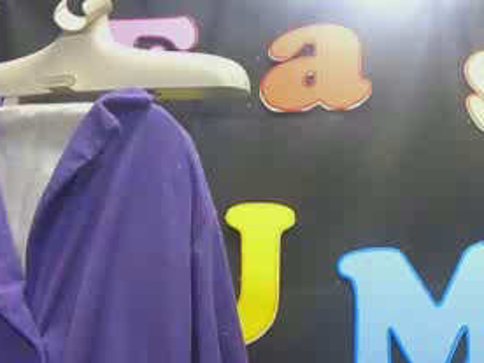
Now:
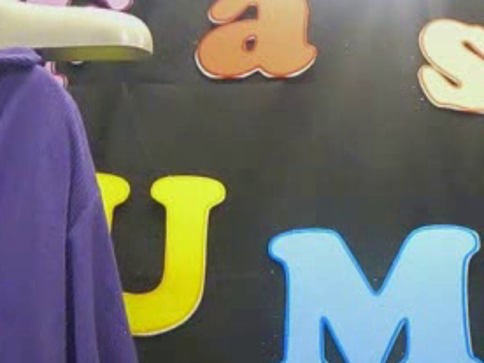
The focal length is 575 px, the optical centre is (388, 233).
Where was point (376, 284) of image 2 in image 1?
[437, 297]
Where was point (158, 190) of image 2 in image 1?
[232, 216]
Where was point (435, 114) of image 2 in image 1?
[483, 139]
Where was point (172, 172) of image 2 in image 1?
[244, 200]
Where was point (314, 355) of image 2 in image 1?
[383, 362]
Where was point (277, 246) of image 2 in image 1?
[346, 264]
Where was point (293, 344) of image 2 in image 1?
[363, 353]
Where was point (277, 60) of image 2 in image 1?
[336, 94]
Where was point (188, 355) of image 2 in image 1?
[272, 362]
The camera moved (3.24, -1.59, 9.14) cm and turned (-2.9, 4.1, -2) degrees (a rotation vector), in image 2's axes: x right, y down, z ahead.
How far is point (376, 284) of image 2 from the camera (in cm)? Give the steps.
Same point in image 1: (437, 297)
Lens distortion: too large to triangulate
Depth by eye ≈ 92.5 cm
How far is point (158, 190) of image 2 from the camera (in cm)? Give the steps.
Same point in image 1: (232, 216)
Lens distortion: too large to triangulate
Depth by eye ≈ 90.1 cm
